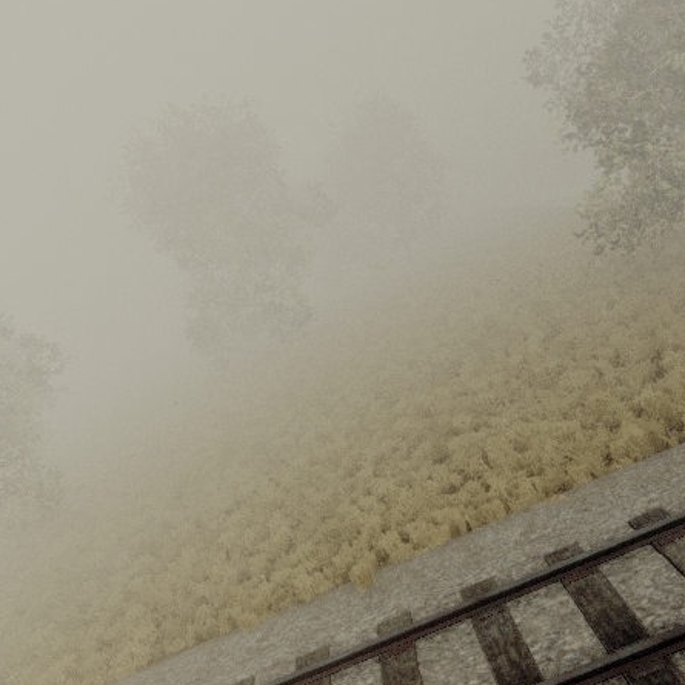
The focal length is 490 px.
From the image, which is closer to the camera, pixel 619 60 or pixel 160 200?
pixel 619 60

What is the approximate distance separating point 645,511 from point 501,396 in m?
6.59

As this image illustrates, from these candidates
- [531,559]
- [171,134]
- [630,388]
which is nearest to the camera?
[531,559]

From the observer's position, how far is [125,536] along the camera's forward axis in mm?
15027

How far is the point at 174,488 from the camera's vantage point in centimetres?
1814

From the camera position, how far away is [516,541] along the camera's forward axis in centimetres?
803

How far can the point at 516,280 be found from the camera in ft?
76.6

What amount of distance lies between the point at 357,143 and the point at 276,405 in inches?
1164

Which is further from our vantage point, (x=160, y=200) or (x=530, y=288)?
(x=160, y=200)

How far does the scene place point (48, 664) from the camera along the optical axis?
35.5 ft

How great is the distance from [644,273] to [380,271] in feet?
105

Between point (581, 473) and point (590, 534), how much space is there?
2.02 metres

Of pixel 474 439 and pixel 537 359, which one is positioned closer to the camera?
pixel 474 439

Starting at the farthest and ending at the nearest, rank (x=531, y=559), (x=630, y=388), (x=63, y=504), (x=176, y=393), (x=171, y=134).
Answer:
(x=176, y=393), (x=171, y=134), (x=63, y=504), (x=630, y=388), (x=531, y=559)

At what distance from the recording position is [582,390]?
1235 cm

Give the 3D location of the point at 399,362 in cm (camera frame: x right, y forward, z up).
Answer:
(246, 2086, -90)

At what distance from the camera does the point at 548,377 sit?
13212 millimetres

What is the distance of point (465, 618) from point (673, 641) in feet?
8.48

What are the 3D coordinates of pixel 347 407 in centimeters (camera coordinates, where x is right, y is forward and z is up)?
(20, 1844, -247)

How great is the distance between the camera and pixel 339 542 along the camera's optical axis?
1082 cm

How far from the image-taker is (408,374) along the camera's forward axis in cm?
1833

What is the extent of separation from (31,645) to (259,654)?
735 centimetres

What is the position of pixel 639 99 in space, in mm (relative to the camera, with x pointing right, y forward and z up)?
(9528, 15840, 7738)
